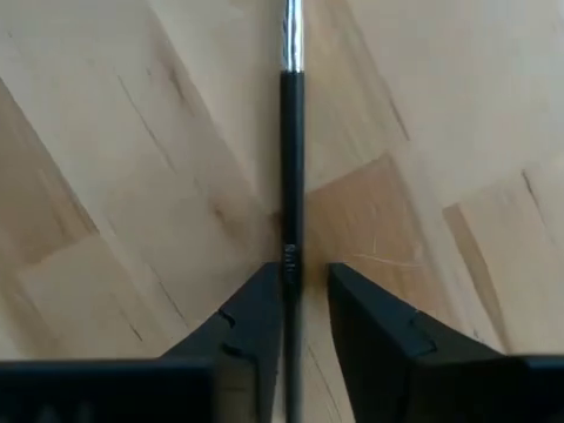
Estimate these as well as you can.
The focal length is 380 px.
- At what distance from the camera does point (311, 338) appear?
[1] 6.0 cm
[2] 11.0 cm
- 2
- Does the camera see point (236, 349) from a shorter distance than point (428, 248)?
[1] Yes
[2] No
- 1
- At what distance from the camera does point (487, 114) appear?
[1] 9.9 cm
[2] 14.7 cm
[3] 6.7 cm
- 1
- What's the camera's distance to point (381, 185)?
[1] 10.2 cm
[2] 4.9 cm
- 1
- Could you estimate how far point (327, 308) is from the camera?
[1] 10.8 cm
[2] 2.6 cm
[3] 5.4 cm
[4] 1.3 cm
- 1
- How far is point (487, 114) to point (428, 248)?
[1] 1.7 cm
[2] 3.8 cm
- 2
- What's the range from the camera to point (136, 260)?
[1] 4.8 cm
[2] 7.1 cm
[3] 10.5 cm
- 3
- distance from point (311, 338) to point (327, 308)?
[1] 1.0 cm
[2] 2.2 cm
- 1
